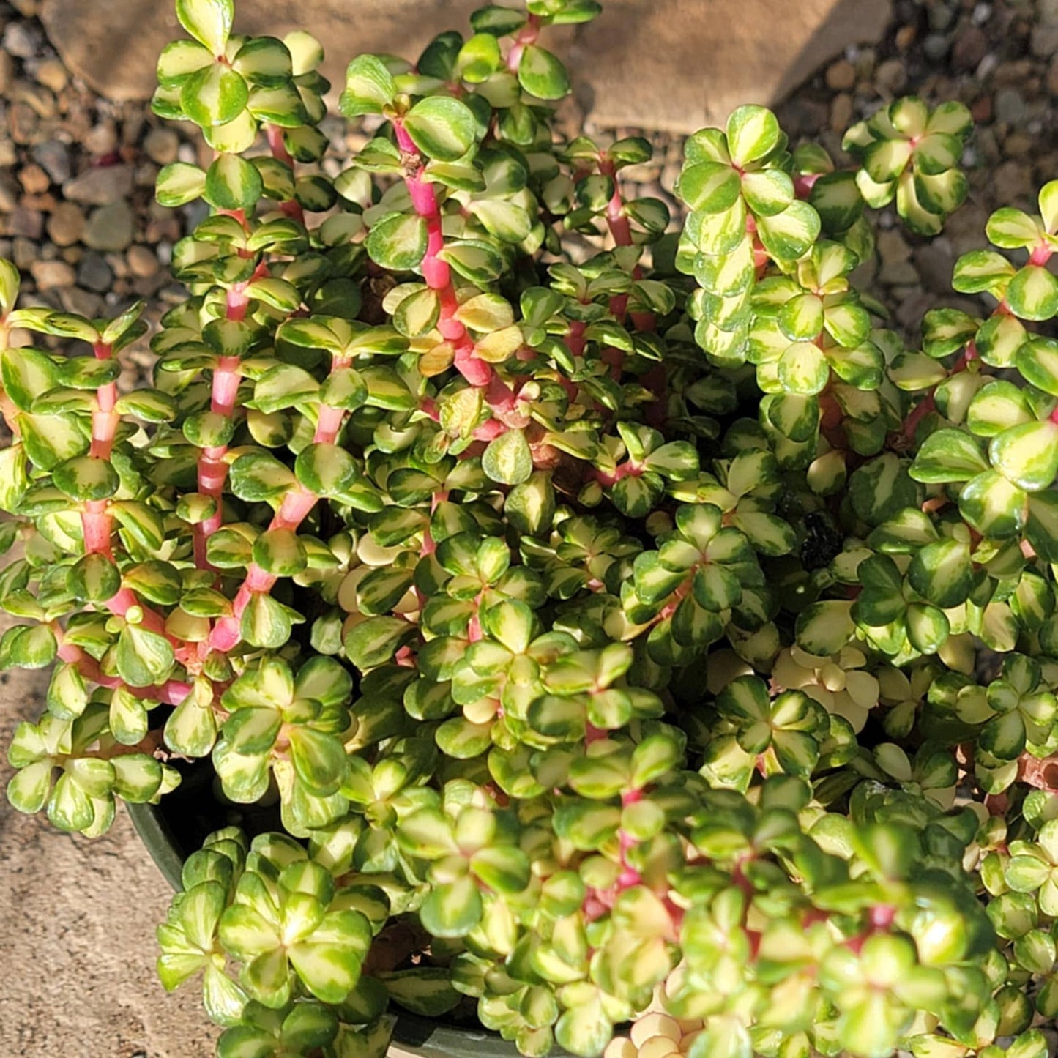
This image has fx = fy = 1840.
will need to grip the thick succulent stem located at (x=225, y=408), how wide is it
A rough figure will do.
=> 4 mm.
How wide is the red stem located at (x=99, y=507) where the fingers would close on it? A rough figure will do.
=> 5 mm.
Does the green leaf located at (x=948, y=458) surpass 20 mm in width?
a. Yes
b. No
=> b
